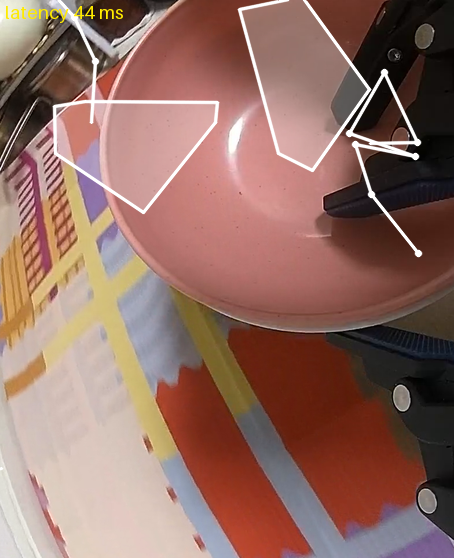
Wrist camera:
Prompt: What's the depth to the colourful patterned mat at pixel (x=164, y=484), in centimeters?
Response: Approx. 26.1 centimetres.

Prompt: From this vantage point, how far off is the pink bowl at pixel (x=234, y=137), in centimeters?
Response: Approx. 12.9 centimetres.

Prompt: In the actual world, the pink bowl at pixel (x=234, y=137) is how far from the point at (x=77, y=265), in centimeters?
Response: Approx. 31.1 centimetres.

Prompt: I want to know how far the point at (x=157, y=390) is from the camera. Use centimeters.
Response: Approx. 28.8 centimetres.

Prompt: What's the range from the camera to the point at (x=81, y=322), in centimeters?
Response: Approx. 35.6 centimetres.

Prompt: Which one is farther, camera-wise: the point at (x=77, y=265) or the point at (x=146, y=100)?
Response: The point at (x=77, y=265).

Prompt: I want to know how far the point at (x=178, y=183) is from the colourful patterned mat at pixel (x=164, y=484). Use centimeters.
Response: Approx. 25.5 centimetres.

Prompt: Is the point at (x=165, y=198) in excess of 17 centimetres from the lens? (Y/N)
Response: N.

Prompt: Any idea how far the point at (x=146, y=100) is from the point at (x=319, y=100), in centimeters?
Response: Approx. 6.7 centimetres.

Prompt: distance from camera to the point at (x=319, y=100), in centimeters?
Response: Approx. 12.5 centimetres.

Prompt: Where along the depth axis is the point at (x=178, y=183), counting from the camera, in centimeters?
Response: Approx. 11.5 centimetres.

